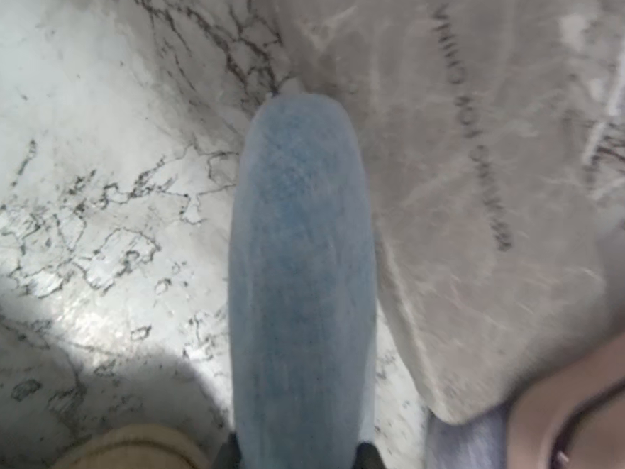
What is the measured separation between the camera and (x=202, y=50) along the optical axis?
13.3 cm

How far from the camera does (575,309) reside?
15.6 centimetres

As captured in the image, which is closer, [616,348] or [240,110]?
[240,110]

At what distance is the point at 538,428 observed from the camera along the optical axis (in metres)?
0.148

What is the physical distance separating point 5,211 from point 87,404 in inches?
2.62

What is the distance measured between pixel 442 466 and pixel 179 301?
4.26 inches

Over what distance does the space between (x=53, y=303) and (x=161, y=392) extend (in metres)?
0.046

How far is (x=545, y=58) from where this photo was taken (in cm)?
12.6

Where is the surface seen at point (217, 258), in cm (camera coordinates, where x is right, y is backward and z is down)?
(-3.2, -15.5, 0.7)

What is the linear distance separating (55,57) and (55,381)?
0.096 metres

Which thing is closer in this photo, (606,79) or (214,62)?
(214,62)

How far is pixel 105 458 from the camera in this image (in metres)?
0.141

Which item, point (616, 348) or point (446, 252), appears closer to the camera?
point (446, 252)

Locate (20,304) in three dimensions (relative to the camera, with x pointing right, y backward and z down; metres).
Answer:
(-0.090, -0.142, 0.020)

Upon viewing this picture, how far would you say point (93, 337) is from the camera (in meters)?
0.152

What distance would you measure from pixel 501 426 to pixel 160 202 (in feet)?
0.419

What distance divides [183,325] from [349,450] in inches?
3.47

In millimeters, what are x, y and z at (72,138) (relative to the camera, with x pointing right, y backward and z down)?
(-69, -131, -26)

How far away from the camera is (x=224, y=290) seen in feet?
0.522

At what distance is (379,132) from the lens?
11.9cm

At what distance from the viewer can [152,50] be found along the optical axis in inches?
5.09
